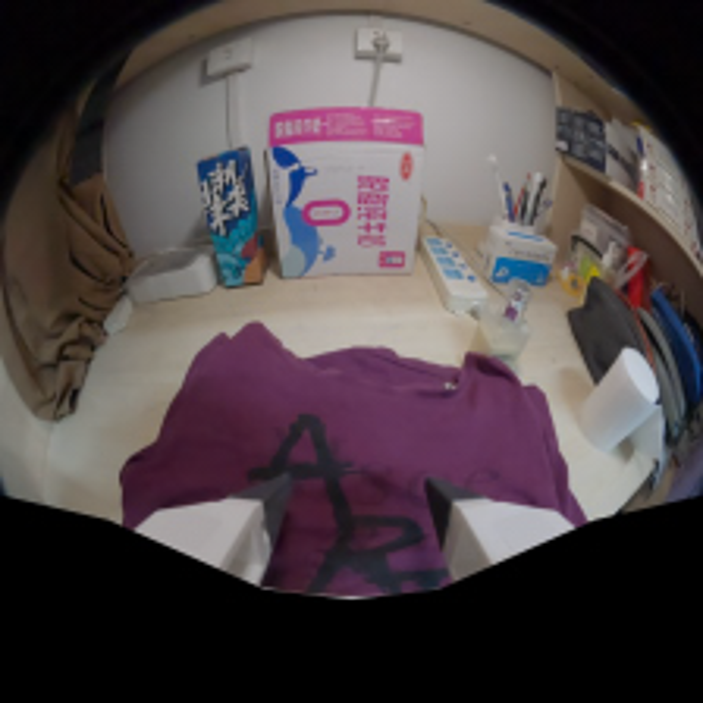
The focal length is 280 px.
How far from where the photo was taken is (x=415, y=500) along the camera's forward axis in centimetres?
18.9

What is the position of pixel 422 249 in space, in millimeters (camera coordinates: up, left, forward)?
(201, -136, 491)

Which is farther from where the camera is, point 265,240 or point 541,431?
point 265,240

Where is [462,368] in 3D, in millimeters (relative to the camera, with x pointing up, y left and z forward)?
(-17, -124, 290)

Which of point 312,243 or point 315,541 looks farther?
point 312,243

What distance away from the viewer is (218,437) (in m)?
0.22

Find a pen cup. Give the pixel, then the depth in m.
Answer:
[519,218], 0.395 m

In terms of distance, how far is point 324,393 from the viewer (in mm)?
259

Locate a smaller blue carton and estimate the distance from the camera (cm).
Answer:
(230, 214), 33.9 cm

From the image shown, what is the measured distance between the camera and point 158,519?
0.07 m

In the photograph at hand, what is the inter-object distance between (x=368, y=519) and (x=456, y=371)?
0.613 ft

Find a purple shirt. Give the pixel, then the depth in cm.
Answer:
[353,431], 23.1 cm

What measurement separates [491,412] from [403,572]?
16.8cm

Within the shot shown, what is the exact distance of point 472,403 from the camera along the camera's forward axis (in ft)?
0.82

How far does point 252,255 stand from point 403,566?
17.33 inches

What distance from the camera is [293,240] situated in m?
0.39

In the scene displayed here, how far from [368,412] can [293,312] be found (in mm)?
203

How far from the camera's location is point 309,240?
0.39 meters

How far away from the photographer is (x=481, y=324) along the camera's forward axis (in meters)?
0.29

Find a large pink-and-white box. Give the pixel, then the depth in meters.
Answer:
(346, 193), 0.343 meters

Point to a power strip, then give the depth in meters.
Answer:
(456, 271), 0.407 meters

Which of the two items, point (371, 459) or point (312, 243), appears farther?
point (312, 243)

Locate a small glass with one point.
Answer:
(506, 321)
